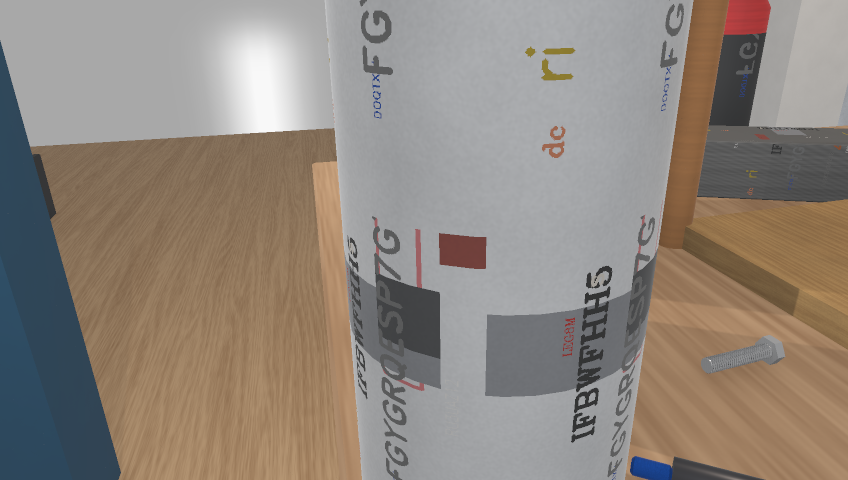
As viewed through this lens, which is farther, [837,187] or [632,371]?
[837,187]

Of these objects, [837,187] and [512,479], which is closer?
[512,479]

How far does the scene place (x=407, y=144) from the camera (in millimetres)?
96

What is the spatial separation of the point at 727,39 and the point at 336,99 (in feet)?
1.32

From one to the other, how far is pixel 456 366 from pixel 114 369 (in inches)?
74.06

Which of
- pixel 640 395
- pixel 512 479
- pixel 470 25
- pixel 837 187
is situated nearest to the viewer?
pixel 470 25

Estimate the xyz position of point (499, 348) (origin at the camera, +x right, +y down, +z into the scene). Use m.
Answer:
(0.013, 0.019, 0.105)

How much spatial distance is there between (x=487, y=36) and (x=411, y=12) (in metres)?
0.01

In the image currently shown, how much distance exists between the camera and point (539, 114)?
0.294 ft

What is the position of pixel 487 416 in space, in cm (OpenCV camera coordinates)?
(1.2, 3.3, 11.1)

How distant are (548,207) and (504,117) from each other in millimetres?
16

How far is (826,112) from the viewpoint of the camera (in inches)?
78.63

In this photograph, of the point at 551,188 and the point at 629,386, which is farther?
the point at 629,386

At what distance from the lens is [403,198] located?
10.1 cm

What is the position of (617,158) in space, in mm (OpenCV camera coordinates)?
(31, -13, 96)

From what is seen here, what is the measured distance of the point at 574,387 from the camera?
0.11m

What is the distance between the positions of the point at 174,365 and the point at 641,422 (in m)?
1.76

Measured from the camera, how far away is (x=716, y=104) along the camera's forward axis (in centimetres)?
43.8

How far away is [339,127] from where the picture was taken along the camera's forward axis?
11.1 centimetres

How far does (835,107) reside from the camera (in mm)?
1997

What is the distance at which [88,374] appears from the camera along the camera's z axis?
122.2cm

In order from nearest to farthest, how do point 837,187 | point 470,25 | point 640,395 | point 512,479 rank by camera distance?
point 470,25
point 512,479
point 640,395
point 837,187

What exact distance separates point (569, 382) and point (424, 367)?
2.7cm
